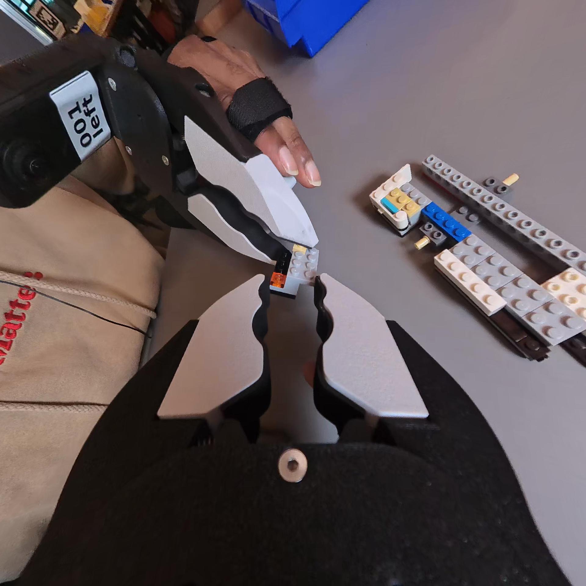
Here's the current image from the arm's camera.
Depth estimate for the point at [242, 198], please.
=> 0.140 m
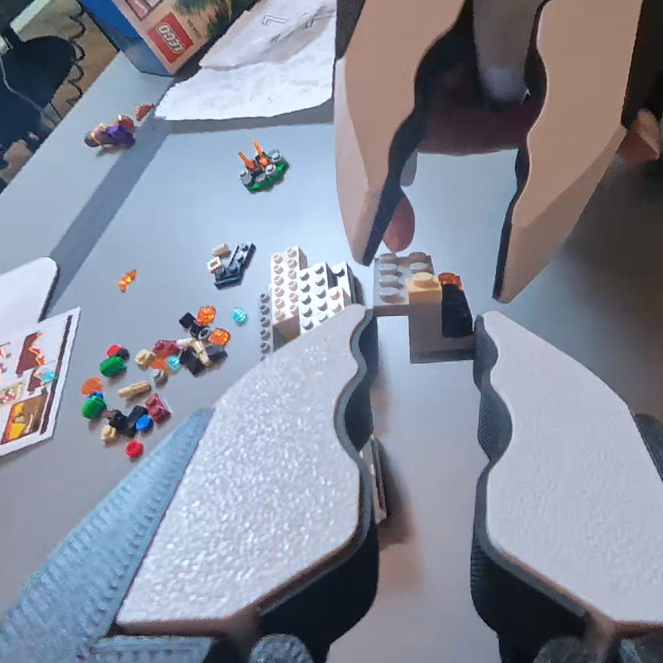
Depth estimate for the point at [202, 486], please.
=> 0.083 m
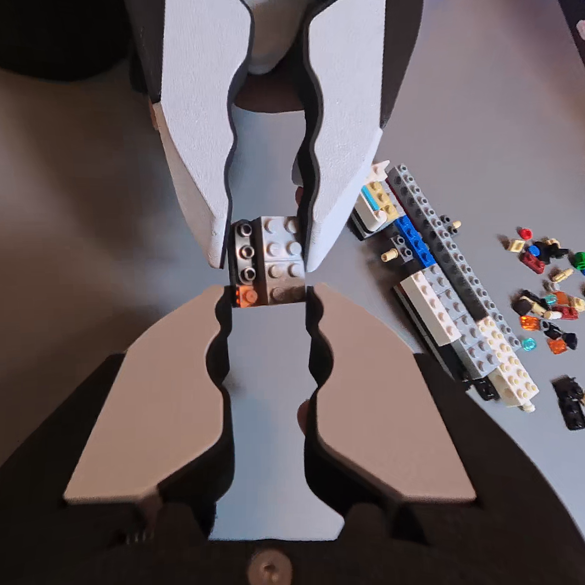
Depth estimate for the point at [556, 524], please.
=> 0.059 m
